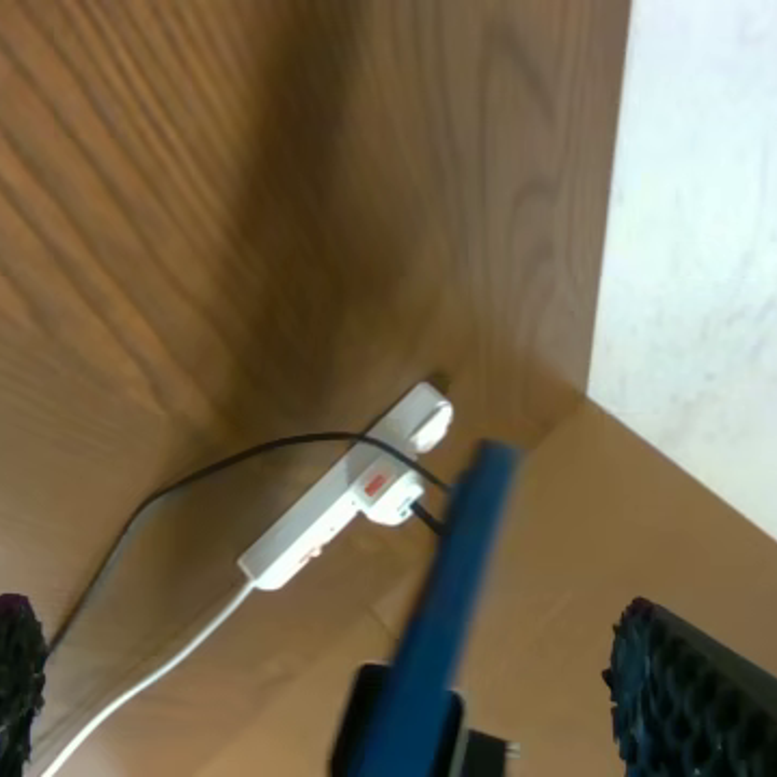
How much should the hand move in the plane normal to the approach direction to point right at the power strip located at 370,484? Right: 25mm, down: 218mm
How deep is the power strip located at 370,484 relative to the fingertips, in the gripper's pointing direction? 363mm
